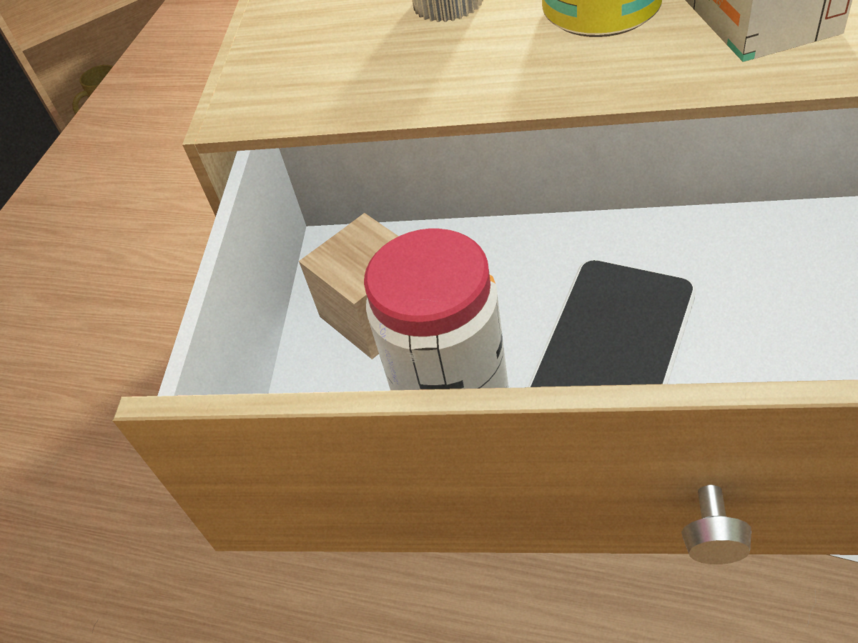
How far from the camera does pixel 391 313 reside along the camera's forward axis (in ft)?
1.26

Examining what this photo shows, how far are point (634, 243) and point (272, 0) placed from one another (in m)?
0.28

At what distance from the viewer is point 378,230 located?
51.1 cm

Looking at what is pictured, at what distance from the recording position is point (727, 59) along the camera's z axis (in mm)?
431

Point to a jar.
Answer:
(435,313)

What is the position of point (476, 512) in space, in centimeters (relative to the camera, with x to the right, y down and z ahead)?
(2.2, 8.9, 39.4)

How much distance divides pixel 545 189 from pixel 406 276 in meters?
0.20

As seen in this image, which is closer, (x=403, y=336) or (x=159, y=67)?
(x=403, y=336)

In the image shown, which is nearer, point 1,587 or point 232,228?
point 232,228

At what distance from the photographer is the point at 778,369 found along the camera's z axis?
0.47 m

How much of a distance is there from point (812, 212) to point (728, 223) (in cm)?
5.3

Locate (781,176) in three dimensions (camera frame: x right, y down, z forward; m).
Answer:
(0.223, -0.092, 0.536)

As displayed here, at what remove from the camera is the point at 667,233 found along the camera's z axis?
0.55 metres

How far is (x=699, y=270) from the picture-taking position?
1.719 feet

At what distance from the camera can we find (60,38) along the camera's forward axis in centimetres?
151.4

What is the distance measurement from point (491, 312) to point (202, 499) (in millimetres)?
164

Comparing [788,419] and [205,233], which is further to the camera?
[205,233]

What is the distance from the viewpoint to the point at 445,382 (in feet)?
1.35
